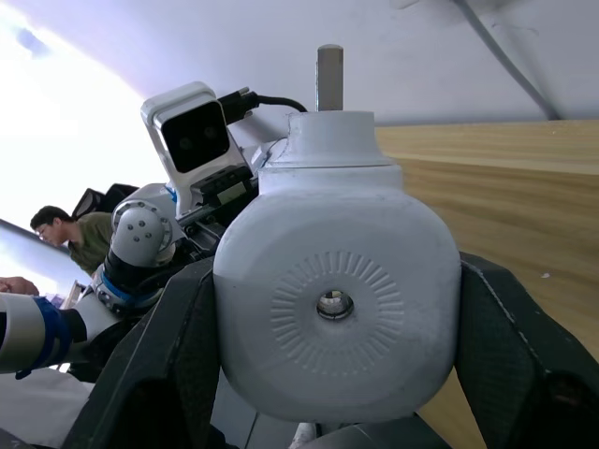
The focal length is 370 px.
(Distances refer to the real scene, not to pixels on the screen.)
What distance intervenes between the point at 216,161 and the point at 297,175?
177mm

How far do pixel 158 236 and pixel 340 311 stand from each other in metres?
0.28

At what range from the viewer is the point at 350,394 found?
3.35 inches

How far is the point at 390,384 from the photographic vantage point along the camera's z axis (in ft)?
0.28

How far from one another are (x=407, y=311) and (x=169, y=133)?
18.7cm

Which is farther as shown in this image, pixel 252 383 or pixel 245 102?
pixel 245 102

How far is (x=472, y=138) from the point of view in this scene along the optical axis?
444 mm

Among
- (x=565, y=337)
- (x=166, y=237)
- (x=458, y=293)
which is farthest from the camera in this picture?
(x=166, y=237)

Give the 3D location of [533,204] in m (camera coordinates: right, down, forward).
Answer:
(0.220, -0.018, 0.340)

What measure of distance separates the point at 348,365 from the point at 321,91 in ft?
0.23

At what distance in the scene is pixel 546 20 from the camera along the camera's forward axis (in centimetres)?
26.5

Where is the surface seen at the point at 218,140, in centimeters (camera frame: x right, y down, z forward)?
(-5.3, -5.4, 24.2)

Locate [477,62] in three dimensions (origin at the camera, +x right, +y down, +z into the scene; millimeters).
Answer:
(171, -154, 346)

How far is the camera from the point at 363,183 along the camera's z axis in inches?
3.28

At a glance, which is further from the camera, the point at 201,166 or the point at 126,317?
the point at 126,317

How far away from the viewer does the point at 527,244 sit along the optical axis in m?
0.33

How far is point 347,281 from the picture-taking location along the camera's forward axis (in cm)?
8.2

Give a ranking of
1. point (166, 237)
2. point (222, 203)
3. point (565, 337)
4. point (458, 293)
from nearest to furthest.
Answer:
point (565, 337) → point (458, 293) → point (222, 203) → point (166, 237)

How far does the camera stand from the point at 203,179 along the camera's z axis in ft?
0.81

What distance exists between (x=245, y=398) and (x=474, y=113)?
0.44 metres

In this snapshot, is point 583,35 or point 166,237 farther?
point 166,237

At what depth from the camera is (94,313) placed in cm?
35.1
